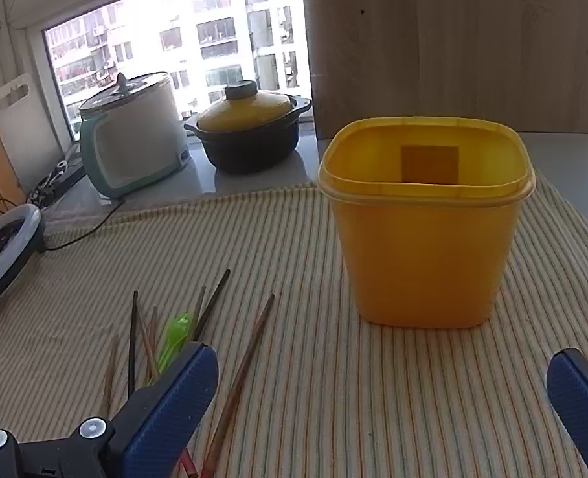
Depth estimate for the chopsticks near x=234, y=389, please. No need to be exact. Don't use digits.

two hundred ninety-seven millimetres

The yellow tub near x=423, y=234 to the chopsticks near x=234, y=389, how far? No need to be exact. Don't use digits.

one hundred eighty-six millimetres

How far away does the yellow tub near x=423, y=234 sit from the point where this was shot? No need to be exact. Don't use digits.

two hundred thirty-nine millimetres

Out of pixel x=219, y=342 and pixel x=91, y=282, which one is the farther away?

pixel x=91, y=282

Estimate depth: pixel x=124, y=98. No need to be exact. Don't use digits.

five hundred thirty-five millimetres

